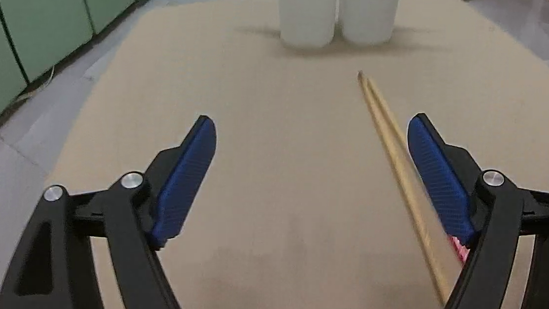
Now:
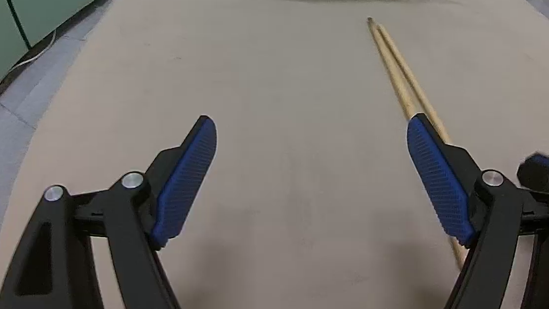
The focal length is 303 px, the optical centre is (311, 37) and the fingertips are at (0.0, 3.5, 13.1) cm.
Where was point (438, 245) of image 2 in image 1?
[423, 285]
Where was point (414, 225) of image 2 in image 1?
[400, 268]
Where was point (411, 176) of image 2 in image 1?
[398, 222]
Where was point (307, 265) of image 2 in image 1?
[303, 302]
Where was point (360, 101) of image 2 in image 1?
[350, 157]
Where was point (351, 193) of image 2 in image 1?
[342, 240]
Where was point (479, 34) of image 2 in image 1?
[466, 81]
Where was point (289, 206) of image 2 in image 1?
[285, 250]
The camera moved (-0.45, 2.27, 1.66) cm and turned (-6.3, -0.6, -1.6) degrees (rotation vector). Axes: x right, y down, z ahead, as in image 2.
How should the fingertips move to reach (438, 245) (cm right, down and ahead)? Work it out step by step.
Same point in image 1: (423, 285)
Lens distortion: large, but it mostly cancels out here
Without the rotation = (423, 285) rotated by (6.3, 0.6, 1.6) degrees = (412, 237)
Parallax in x = 412 - 438 = -26 px
Pixels from centre = 412 - 311 = 101 px
Depth = (focal length * move right - pixels from centre * move ahead) / parallax = (303 * (-0.45) - 101 * 1.66) / (-26) = (-136.35 - 167.66) / (-26) = -304.01 / (-26) = 11.7 cm
Right of the camera: about 6.5 cm
Down from the camera: about 10.6 cm
From the fingertips = (right, down, depth) - fingertips = (6.5, 10.6, 11.7) - (0.0, 3.5, 13.1) = (6.5, 7.1, -1.4) cm
Would the fingertips close on that exact spot? no
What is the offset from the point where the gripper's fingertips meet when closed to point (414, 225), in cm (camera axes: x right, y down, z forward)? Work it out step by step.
Same point in image 1: (400, 268)
Lens distortion: too large to triangulate
Estimated depth: about 13.4 cm
Right of the camera: about 5.6 cm
Down from the camera: about 10.2 cm
From the fingertips = (right, down, depth) - fingertips = (5.6, 10.2, 13.4) - (0.0, 3.5, 13.1) = (5.6, 6.7, 0.3) cm
Would the fingertips close on that exact spot? no
